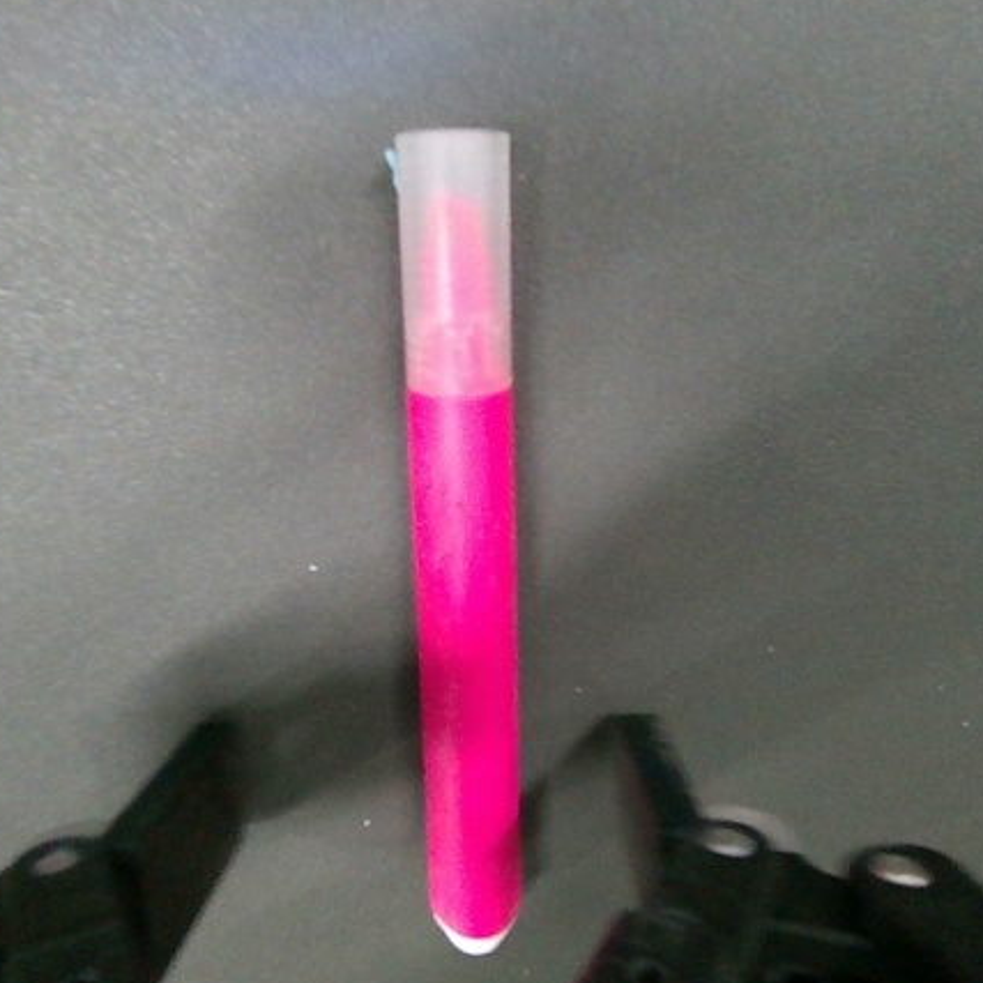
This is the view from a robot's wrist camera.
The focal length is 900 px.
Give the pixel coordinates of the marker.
(461, 629)

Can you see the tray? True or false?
False

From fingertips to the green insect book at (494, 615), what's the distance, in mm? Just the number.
Not found

